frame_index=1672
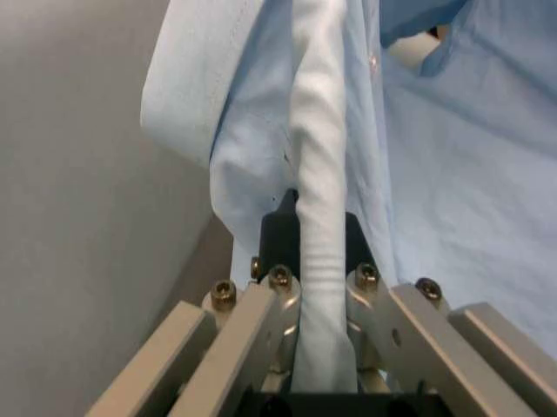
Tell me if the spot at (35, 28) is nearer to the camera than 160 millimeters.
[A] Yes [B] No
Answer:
B
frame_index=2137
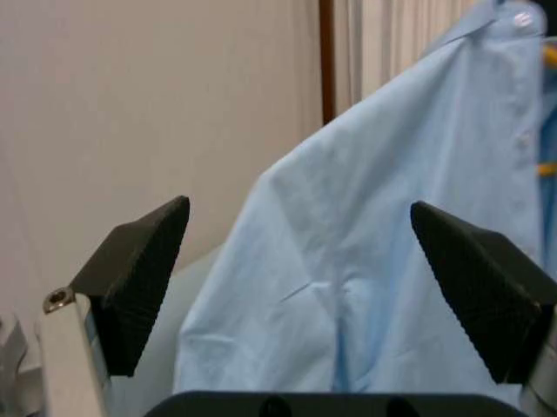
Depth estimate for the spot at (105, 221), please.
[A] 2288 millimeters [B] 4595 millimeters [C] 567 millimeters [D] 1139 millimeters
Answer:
C
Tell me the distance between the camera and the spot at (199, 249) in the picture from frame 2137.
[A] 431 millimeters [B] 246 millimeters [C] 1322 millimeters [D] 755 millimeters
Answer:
D
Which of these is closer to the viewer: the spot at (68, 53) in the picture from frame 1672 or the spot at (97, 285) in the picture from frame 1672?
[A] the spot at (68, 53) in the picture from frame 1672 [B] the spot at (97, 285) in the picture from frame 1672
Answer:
A
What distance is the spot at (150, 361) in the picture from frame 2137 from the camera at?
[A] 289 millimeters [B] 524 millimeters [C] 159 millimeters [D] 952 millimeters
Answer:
B
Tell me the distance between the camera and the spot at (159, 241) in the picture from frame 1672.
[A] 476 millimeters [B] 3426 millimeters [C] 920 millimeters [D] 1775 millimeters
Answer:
A
